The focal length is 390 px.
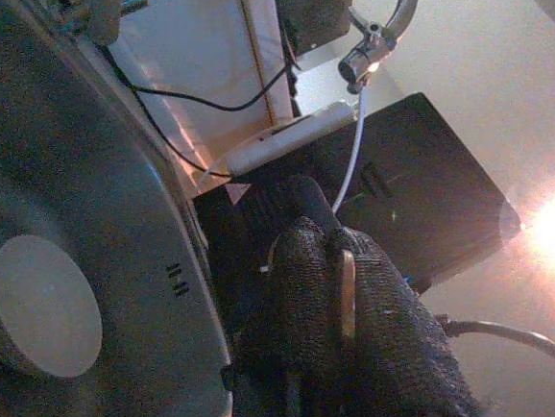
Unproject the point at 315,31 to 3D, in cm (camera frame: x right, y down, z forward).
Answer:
(6.6, -30.9, 67.2)

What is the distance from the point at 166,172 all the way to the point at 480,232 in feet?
1.545

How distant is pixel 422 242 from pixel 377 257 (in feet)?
1.770

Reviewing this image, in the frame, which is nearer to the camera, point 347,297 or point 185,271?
point 347,297

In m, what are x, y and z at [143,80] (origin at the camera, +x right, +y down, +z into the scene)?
(-0.196, -0.187, 0.567)

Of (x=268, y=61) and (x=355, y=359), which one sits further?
(x=268, y=61)

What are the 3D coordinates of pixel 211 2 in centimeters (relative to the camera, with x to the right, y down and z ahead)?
(-8.4, -26.3, 49.3)

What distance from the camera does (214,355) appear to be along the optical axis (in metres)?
0.446

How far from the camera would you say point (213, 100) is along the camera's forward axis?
663 mm

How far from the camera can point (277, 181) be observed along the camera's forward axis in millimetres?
617

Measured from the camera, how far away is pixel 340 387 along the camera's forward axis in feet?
0.198

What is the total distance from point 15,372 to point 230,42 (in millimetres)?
478

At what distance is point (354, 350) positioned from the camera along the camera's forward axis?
63 mm

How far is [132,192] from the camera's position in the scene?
51.8 centimetres

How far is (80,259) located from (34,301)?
10.0 cm

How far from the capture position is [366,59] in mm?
336

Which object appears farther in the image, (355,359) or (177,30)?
(177,30)

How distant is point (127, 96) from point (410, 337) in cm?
53.0

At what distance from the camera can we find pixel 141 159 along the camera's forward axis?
0.513 meters

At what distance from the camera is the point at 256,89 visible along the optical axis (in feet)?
2.227

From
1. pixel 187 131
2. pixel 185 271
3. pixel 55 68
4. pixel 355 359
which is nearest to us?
pixel 355 359

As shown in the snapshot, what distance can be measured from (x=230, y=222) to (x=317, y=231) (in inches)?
20.18

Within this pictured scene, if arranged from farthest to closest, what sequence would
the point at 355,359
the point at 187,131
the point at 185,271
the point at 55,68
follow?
the point at 187,131
the point at 185,271
the point at 55,68
the point at 355,359
